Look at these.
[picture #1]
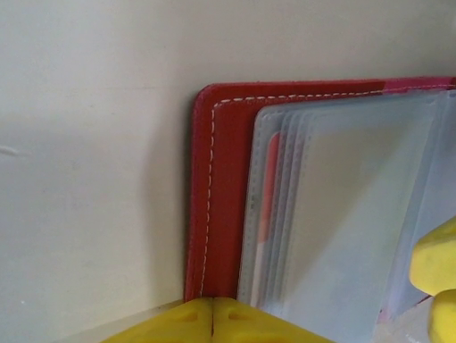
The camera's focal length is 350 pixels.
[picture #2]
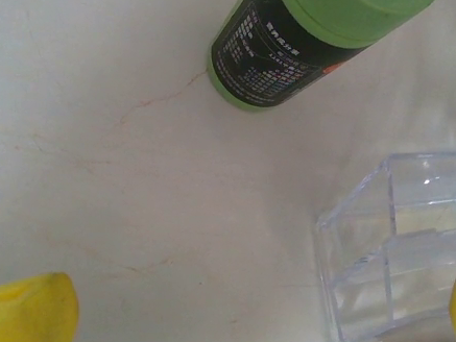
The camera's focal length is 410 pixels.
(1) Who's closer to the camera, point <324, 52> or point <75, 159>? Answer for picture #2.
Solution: That's point <324, 52>.
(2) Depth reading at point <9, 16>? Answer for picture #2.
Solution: 17.7 centimeters from the camera.
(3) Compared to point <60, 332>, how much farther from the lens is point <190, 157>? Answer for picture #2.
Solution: Estimated 10.0 centimeters.
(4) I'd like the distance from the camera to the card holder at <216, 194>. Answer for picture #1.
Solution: Estimated at 7.8 centimeters.
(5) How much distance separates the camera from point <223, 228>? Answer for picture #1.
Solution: I'd say 8.2 centimeters.
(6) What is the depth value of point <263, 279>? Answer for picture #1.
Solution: About 9.1 centimeters from the camera.
